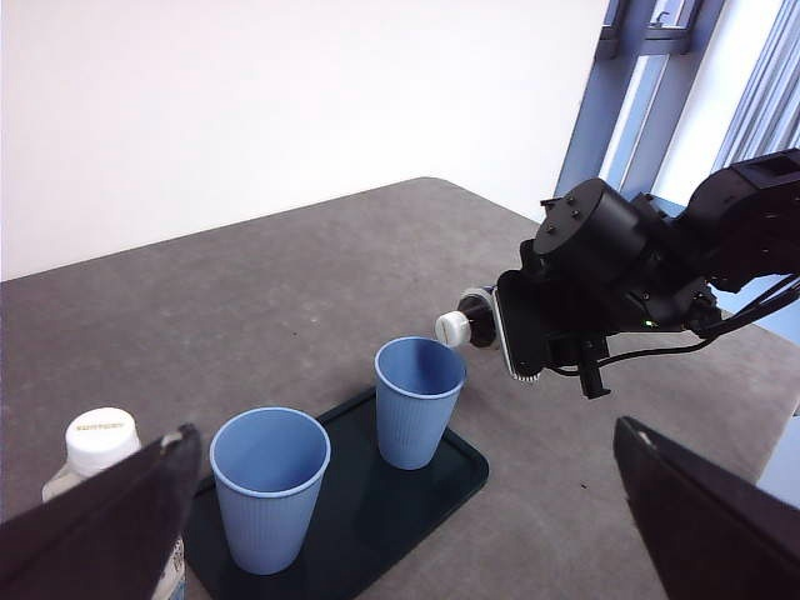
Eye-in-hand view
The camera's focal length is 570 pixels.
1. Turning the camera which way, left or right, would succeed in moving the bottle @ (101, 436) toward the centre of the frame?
Left.
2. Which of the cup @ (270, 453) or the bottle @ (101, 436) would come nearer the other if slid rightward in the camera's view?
The bottle.
